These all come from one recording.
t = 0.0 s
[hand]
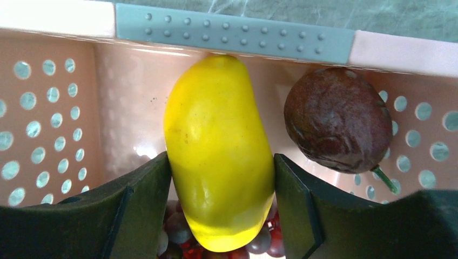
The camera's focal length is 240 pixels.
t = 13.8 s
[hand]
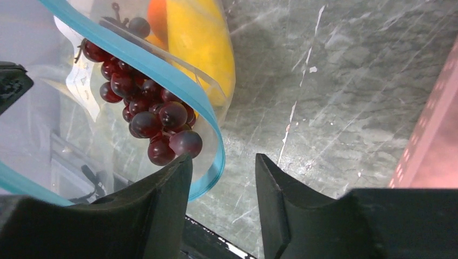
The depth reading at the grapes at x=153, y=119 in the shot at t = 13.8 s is 173 mm.
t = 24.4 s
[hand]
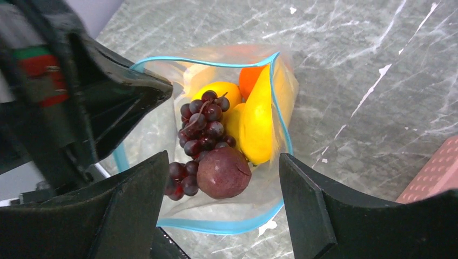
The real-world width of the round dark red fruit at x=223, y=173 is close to 59 mm.
